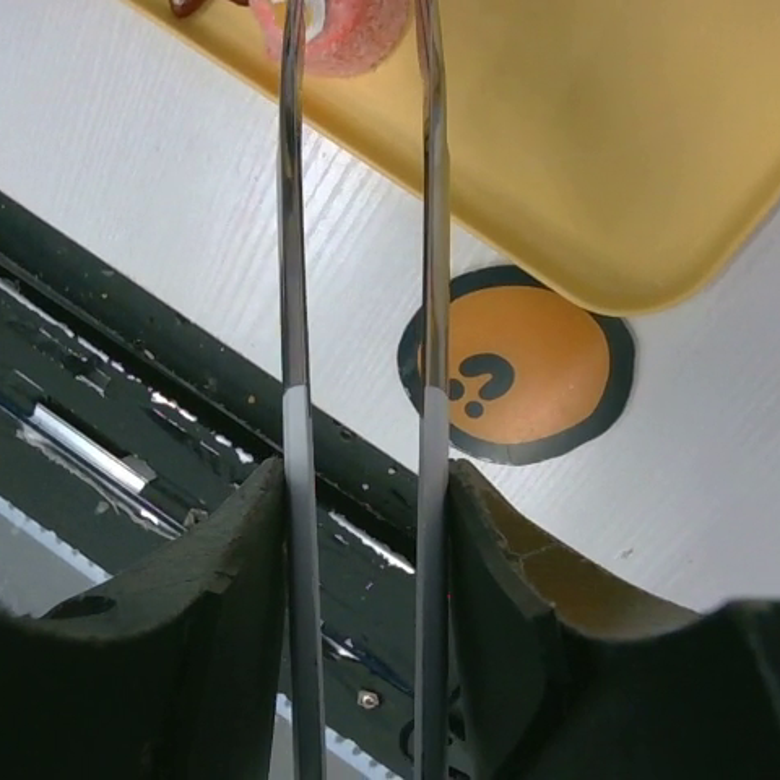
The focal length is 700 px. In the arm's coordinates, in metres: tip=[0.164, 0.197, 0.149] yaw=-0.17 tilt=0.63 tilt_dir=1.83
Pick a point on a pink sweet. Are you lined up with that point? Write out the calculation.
Pink sweet: pixel (348, 41)
Where the gripper would land, going straight down: (475, 325)
Gap right in the picture ≈ -0.042 m
Gap up in the picture ≈ 0.099 m
Picture right, in the arm's axes = (cos(yaw), sin(yaw)) = (cos(-0.17), sin(-0.17)) = (0.986, -0.169)
Picture up, in the arm's axes = (-sin(yaw), cos(yaw)) = (0.169, 0.986)
Move = gap right * picture right + gap up * picture up = -0.042 * (0.986, -0.169) + 0.099 * (0.169, 0.986) = (-0.025, 0.105) m
Target = tip + move = (0.164, 0.197) + (-0.025, 0.105) = (0.139, 0.302) m
Length of the move = sqrt((-0.025)^2 + 0.105^2) = 0.108 m
Lined up (within 0.02 m)? 0.108 >= 0.02, so no
